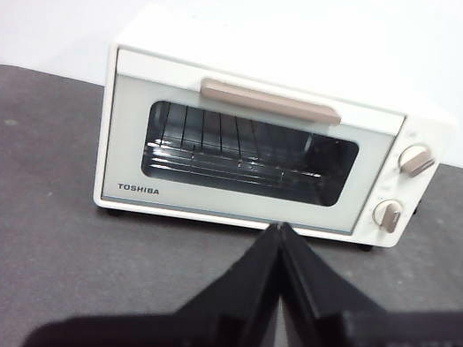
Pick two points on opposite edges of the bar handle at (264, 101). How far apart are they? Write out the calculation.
Physical span: about 13.5 cm
Edges: (200, 86), (340, 119)
Span in the image = sqrt((340 - 200)^2 + (119 - 86)^2) = 144 px
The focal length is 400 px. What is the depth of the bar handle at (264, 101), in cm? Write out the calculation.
Depth = focal length * physical span / span in the image = 400 * 13.5 / 144 = 37.5 cm
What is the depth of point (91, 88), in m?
0.737
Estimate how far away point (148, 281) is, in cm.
38.4
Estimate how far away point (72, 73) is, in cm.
75.2
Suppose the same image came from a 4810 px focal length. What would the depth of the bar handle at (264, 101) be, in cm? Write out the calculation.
Depth = focal length * physical span / span in the image = 4810 * 13.5 / 144 = 450.9 cm
